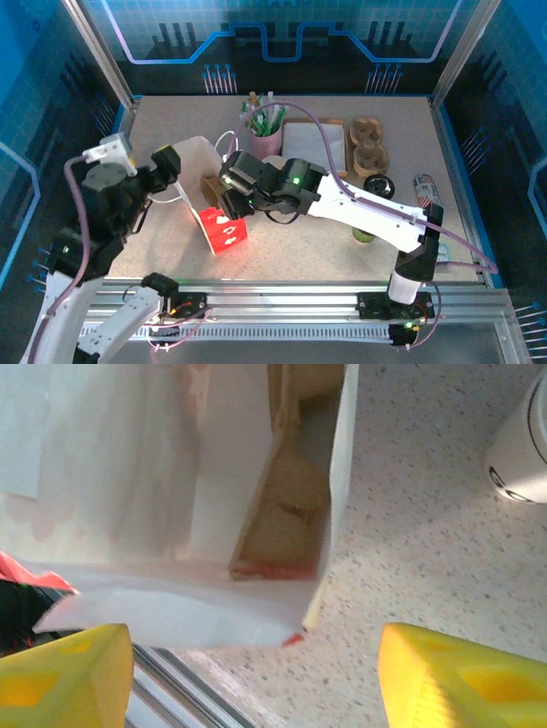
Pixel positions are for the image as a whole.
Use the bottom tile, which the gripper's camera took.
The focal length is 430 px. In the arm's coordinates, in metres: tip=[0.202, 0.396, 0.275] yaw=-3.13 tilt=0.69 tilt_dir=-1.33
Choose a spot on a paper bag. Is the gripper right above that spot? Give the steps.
Paper bag: pixel (116, 383)
Spot straight below the gripper: (313, 595)
Offset right in the picture ≈ -0.091 m
Offset up in the picture ≈ 0.115 m
Picture right, in the arm's axes = (cos(yaw), sin(yaw)) = (cos(-3.13), sin(-3.13)) = (-1.000, -0.012)
Picture up, in the arm's axes = (-sin(yaw), cos(yaw)) = (0.012, -1.000)
Move = offset right · picture right + offset up · picture up = -0.091 · (-1.000, -0.012) + 0.115 · (0.012, -1.000) = (0.092, -0.114) m
Goal = tip + move = (0.202, 0.396) + (0.092, -0.114) = (0.294, 0.282) m
Distance to move = √(0.092² + (-0.114)²) = 0.146 m
Lined up (within 0.02 m)? 0.146 ≥ 0.02, so no
